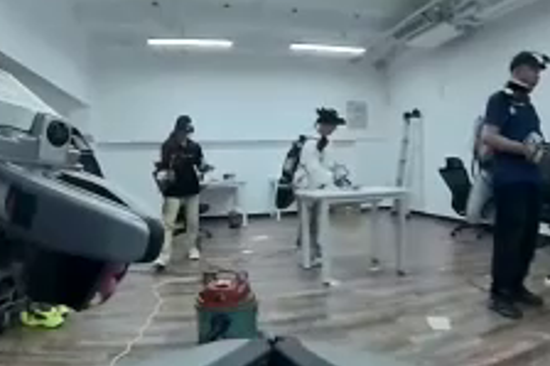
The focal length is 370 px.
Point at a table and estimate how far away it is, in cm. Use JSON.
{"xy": [325, 200], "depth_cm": 300.3}
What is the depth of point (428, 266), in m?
3.37
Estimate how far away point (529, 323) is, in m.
1.97
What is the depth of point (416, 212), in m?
6.21
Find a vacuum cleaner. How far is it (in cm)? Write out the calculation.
Pixel: (222, 310)
Endpoints: (195, 308), (256, 303)
Apparent span = sqrt((256 - 195)^2 + (308 - 303)^2) = 61 px
True span ≈ 30.1 cm
Distance from the camera = focal length * true span / apparent span = 370 * 30.1 / 61 = 182.6 cm
